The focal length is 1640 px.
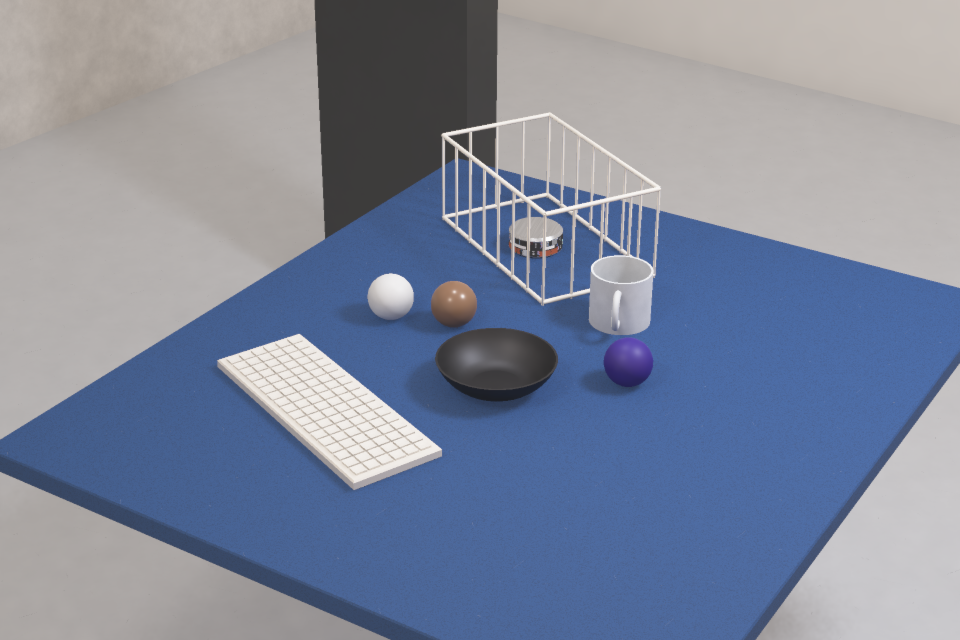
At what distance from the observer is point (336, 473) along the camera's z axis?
2031 mm

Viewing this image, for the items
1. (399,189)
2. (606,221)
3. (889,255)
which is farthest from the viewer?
(889,255)

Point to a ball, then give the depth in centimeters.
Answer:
(453,304), 232.0 centimeters

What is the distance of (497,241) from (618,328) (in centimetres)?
28.6

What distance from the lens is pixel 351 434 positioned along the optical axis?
208.3 centimetres

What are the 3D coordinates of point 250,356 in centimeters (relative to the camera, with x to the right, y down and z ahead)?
(-31.5, 5.0, 225.3)

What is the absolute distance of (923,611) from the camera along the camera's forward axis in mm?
2965

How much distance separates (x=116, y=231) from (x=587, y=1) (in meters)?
2.06

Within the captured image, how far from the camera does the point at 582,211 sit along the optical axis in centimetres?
270.5

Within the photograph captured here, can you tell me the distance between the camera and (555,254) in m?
2.57

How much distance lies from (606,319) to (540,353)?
0.479ft

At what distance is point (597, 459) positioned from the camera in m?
2.07

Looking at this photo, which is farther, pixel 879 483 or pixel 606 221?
pixel 879 483

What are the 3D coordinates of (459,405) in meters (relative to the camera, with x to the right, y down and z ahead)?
(-0.027, 0.113, 2.177)

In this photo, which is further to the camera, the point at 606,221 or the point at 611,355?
the point at 606,221

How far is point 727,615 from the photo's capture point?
5.909 ft

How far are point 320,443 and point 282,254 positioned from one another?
217.8cm

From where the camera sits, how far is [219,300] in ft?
13.07
